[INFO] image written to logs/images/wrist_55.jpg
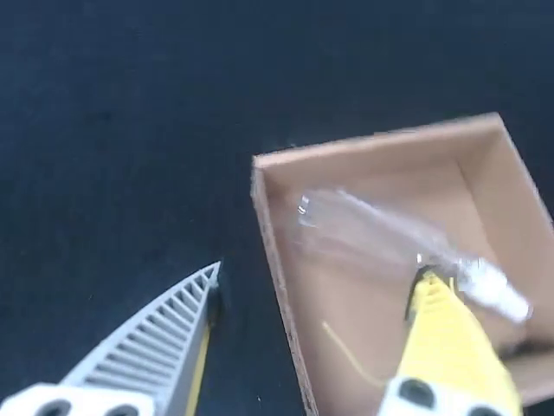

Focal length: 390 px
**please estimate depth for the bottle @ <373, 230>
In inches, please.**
10.5 in

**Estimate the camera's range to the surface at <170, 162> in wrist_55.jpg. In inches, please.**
10.9 in

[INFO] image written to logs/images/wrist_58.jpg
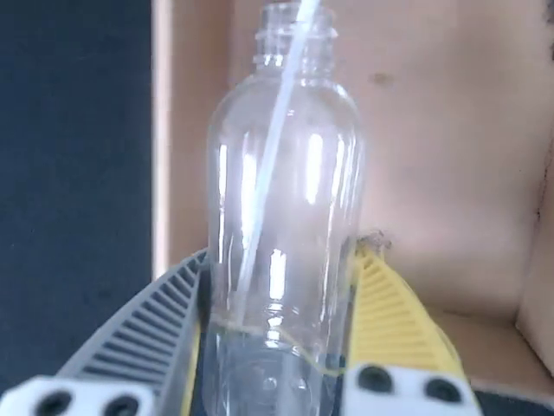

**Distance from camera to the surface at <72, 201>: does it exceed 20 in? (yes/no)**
no

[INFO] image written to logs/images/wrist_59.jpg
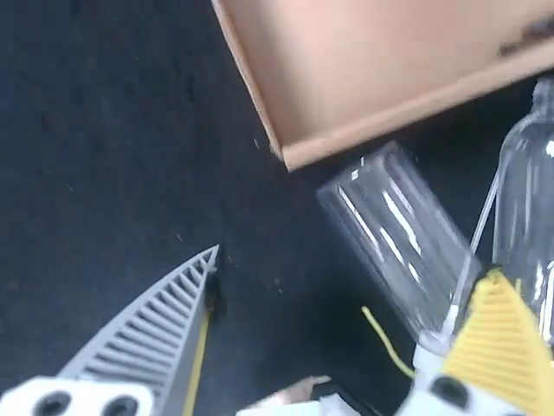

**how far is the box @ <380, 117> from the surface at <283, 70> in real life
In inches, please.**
3.2 in

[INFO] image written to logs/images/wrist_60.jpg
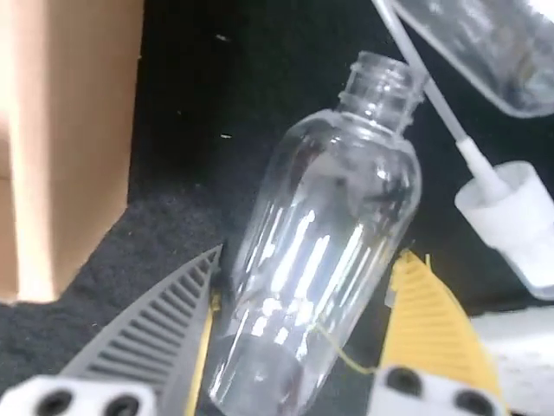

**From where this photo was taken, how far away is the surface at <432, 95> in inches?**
5.1 in

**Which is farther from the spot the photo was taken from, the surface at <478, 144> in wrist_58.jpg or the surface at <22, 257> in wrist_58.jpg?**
the surface at <22, 257> in wrist_58.jpg

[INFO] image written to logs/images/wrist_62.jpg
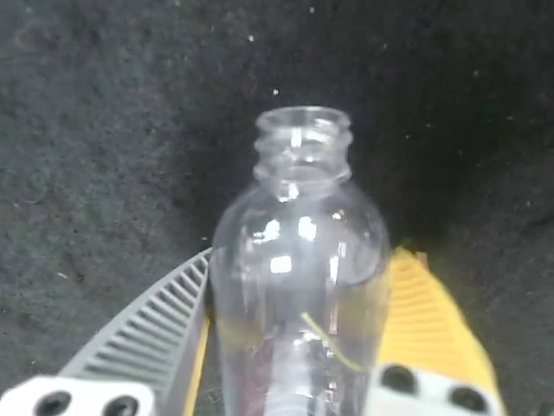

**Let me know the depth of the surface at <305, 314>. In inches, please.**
3.7 in

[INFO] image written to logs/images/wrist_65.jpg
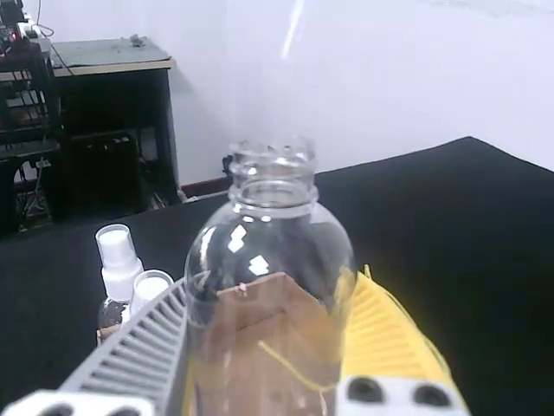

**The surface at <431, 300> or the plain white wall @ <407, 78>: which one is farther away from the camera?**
the plain white wall @ <407, 78>

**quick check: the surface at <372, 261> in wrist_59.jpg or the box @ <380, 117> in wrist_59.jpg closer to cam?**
the box @ <380, 117> in wrist_59.jpg

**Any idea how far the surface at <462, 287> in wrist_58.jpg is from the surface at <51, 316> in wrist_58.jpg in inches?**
10.2 in

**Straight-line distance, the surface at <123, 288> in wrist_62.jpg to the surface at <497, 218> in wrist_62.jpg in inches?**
4.5 in

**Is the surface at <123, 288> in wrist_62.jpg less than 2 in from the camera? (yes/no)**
no

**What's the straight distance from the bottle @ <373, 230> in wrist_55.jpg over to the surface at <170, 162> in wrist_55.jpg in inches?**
5.9 in

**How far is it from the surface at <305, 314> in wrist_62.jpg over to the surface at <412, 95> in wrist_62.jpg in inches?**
2.4 in

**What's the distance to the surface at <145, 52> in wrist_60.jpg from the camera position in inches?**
5.3 in

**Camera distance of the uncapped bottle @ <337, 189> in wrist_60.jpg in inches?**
3.9 in

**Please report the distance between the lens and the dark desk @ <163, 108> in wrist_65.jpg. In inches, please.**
76.9 in

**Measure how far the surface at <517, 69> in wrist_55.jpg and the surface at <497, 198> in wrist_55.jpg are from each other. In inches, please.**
5.4 in

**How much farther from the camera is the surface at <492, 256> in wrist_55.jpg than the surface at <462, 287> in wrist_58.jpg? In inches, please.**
3.4 in

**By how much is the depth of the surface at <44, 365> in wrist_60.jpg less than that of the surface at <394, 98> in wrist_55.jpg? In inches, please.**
4.9 in

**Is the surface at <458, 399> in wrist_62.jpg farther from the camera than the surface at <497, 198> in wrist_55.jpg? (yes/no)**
no

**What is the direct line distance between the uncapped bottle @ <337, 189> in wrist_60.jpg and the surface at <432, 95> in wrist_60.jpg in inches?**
2.3 in

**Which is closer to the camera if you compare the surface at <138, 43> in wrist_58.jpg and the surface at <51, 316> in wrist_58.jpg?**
the surface at <138, 43> in wrist_58.jpg

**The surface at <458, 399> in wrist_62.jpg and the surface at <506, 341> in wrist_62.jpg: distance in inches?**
2.8 in

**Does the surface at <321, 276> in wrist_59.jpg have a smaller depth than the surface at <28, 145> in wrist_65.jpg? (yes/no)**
yes

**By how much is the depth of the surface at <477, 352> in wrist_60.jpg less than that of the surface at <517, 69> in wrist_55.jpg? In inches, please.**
9.3 in

